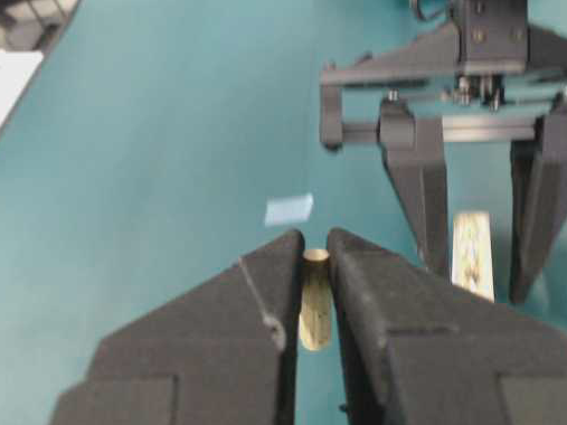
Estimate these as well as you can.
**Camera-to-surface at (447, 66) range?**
11.1 inches

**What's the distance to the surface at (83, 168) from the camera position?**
17.1 inches

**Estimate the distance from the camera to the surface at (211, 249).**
15.0 inches

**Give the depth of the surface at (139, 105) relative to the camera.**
18.2 inches

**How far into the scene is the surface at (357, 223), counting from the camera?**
14.7 inches

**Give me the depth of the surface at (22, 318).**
14.8 inches

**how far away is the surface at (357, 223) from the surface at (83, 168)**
6.8 inches

